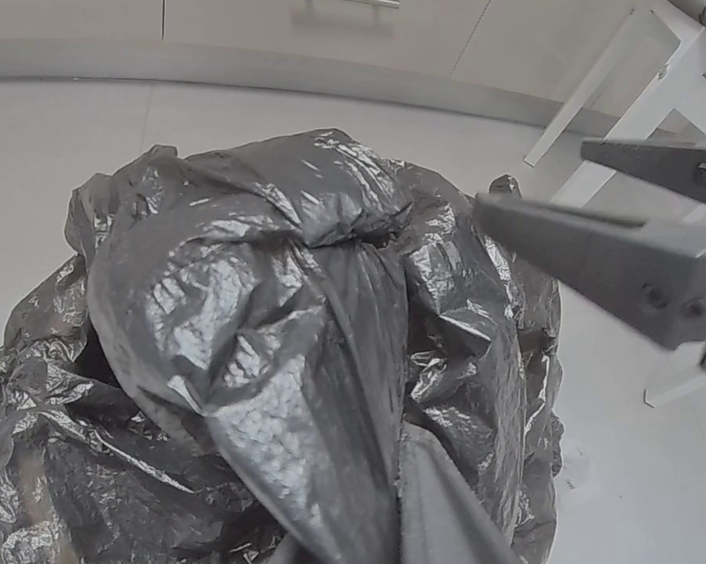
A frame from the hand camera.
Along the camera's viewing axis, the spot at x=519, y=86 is 67.0 centimetres out.
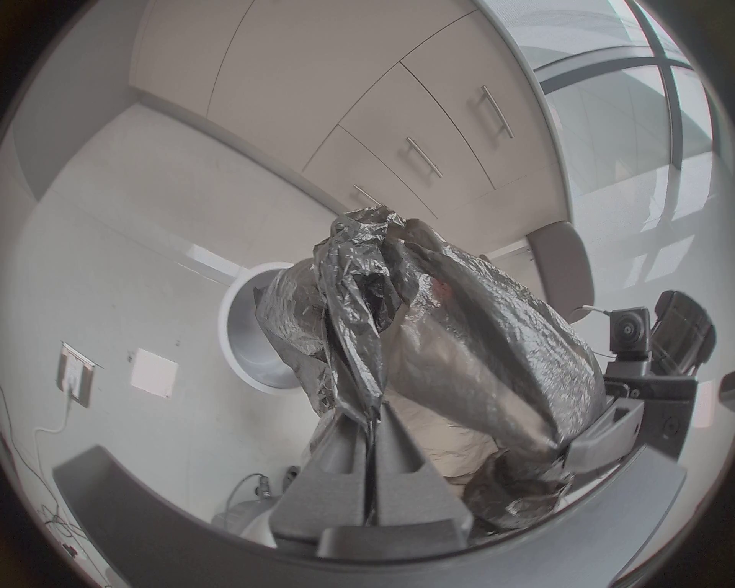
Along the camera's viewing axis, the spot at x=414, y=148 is 43.9 centimetres out.
